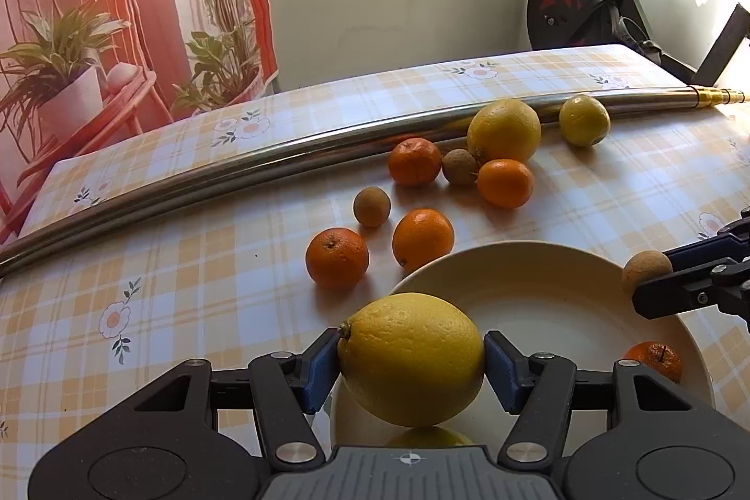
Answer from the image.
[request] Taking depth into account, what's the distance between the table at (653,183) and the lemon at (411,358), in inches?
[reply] I'd say 11.7 in.
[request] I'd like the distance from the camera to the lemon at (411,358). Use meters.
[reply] The depth is 0.120 m.
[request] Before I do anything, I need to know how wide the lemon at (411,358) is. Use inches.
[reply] 2.0 in or so.
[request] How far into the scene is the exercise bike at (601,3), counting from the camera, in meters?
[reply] 0.897 m.
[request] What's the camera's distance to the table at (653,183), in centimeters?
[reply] Maybe 30.1 cm.
